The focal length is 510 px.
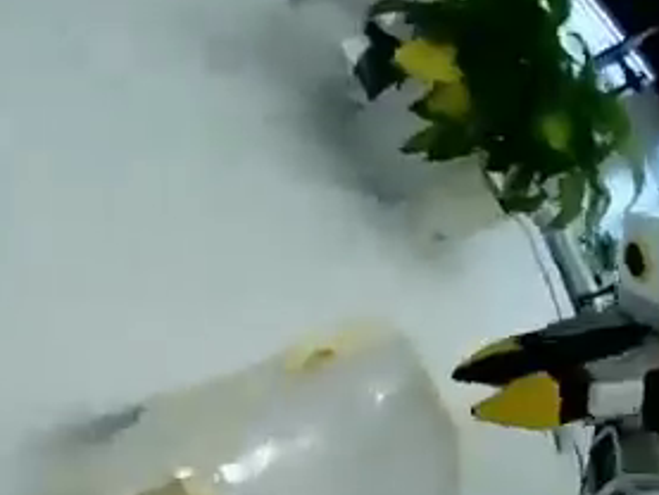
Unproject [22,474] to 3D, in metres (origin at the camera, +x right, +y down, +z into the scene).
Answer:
(-0.114, 0.080, 0.146)

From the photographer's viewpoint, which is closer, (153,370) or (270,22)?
(153,370)

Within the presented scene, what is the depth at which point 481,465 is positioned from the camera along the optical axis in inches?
18.40

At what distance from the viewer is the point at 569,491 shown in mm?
719

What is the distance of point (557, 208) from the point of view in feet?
1.793

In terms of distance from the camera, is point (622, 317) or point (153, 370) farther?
point (622, 317)

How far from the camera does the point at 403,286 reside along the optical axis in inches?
19.71

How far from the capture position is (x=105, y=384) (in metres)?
0.198

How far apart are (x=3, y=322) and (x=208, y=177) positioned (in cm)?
18.6

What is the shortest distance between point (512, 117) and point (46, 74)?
15.94 inches

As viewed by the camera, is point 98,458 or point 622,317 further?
point 622,317

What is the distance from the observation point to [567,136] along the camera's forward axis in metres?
0.455

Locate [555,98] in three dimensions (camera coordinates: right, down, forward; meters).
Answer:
(0.222, -0.153, 0.447)

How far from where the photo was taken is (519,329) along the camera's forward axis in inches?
33.25

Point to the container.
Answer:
(274, 493)

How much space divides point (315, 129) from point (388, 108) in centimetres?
10.2

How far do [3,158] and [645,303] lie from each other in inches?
14.23

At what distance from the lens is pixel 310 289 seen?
0.366m
